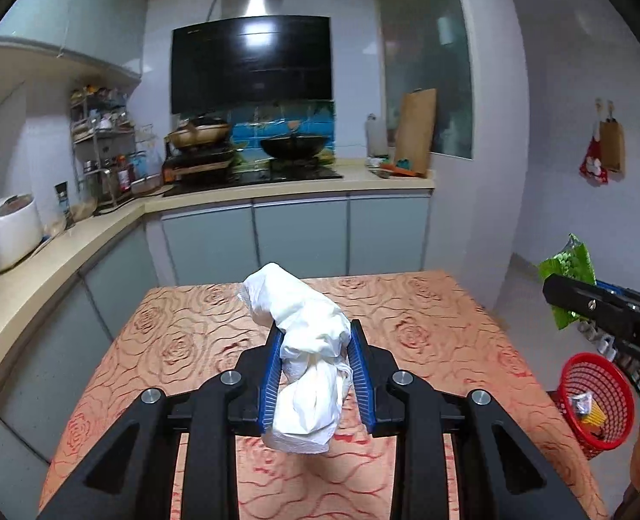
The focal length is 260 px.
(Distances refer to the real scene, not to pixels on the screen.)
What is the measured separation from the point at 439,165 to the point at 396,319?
82.0cm

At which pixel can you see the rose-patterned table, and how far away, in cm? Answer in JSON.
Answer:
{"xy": [433, 318], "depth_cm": 39.9}

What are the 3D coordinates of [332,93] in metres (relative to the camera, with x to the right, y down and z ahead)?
(0.070, -0.872, 1.188)

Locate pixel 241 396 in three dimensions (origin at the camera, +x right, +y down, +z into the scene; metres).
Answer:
(-0.023, 0.041, 0.070)

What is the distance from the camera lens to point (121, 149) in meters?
1.006

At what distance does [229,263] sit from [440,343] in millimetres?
844

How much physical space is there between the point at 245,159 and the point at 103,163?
2.534ft

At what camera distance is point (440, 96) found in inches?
33.36

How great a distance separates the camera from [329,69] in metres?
1.117

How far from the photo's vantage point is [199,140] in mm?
928

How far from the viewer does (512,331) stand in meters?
1.208

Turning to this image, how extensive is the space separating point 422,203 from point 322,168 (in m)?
0.495

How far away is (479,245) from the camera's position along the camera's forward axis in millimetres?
881

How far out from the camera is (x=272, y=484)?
17.8 cm

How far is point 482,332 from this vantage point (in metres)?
0.356

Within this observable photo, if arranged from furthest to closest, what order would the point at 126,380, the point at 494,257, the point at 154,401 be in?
the point at 494,257
the point at 126,380
the point at 154,401

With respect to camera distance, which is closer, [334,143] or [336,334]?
[336,334]

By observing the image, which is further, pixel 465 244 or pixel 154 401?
pixel 465 244

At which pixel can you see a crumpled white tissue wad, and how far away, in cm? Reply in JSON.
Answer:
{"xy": [302, 356], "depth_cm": 9.7}
